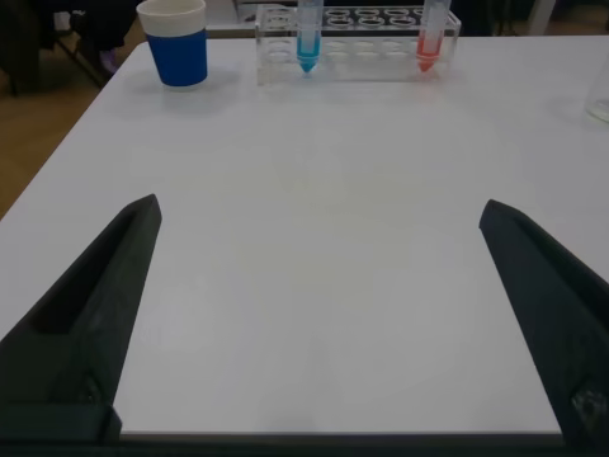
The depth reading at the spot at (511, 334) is 26 cm.
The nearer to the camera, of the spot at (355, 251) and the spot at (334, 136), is the spot at (355, 251).
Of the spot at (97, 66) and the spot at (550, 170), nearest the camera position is the spot at (550, 170).
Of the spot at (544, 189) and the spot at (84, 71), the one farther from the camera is the spot at (84, 71).
